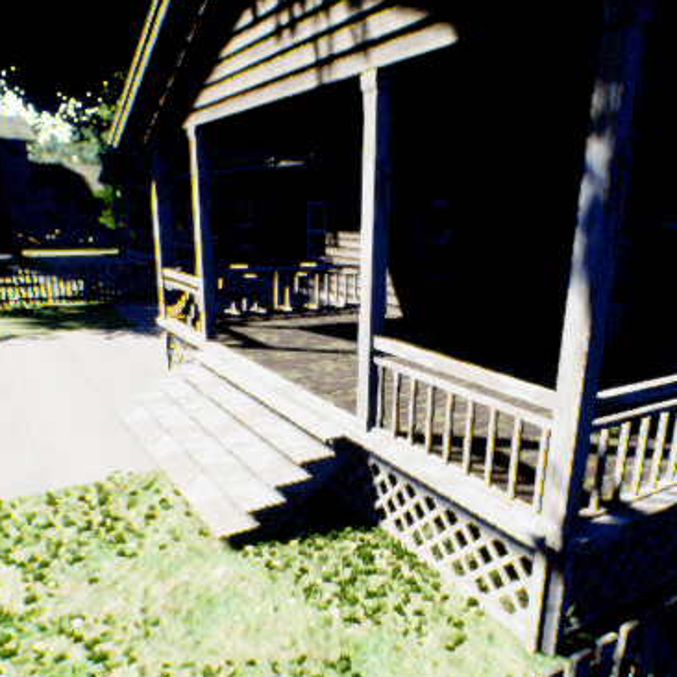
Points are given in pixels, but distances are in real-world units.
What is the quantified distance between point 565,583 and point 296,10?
20.2 ft

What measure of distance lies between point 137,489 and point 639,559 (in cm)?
552

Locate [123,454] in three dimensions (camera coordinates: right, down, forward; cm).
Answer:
(-295, 165, 819)

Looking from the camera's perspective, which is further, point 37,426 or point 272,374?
point 37,426

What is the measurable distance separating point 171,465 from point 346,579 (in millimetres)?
3156

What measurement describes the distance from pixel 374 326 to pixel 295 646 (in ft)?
9.92

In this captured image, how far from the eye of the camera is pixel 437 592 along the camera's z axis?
512 centimetres

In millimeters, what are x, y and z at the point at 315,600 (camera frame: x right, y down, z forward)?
(-196, 2324, 5018)

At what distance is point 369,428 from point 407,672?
2495mm

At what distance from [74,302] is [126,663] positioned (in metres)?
18.6

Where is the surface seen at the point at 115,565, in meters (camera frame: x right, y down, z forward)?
(-2.11, 2.19, 5.56)

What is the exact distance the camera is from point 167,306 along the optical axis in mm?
12440

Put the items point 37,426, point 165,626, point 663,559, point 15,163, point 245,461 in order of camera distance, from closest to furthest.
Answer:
1. point 165,626
2. point 663,559
3. point 245,461
4. point 37,426
5. point 15,163

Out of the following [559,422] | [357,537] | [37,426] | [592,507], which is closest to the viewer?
[559,422]

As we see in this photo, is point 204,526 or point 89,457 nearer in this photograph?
point 204,526

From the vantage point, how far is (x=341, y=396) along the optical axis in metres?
7.62

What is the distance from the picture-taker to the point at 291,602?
16.2ft

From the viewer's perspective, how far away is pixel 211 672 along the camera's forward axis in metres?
4.15

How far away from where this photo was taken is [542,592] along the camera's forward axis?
167 inches

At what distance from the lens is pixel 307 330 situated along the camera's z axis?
12.0 meters

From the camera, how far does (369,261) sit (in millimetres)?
5849

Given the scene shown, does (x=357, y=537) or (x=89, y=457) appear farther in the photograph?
(x=89, y=457)

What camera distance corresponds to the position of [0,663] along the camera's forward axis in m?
4.31
